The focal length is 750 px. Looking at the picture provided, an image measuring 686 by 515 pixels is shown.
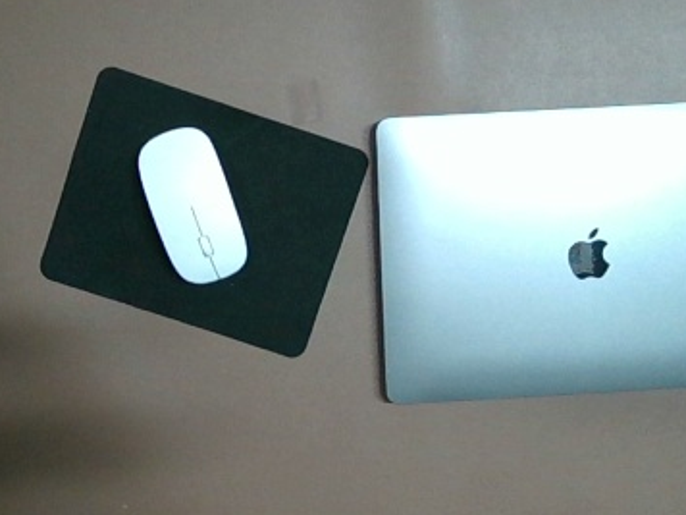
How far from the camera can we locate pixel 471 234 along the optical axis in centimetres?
55.7

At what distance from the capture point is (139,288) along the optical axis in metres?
0.541

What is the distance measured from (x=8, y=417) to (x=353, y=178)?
12.42 inches

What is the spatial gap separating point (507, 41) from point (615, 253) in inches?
6.85

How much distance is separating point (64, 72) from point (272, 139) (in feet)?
0.516

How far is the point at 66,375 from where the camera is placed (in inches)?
21.32

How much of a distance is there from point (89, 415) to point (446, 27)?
38.8cm

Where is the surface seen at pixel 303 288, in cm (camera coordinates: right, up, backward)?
(-3.1, -2.3, -55.5)

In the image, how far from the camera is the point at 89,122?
1.732 feet

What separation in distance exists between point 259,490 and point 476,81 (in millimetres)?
345

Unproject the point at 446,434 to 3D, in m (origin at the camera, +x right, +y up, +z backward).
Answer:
(0.077, -0.136, -0.576)

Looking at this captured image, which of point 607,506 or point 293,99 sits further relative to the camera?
point 607,506

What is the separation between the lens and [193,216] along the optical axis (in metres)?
0.519

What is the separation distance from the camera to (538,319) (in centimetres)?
56.8

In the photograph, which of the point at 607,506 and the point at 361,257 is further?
the point at 607,506

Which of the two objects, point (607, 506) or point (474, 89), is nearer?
point (474, 89)

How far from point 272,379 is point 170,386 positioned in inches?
3.04

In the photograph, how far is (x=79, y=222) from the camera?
0.533m

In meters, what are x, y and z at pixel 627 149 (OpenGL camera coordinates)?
(0.204, 0.078, -0.565)

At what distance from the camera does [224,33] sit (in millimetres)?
533

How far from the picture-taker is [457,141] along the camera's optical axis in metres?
0.549
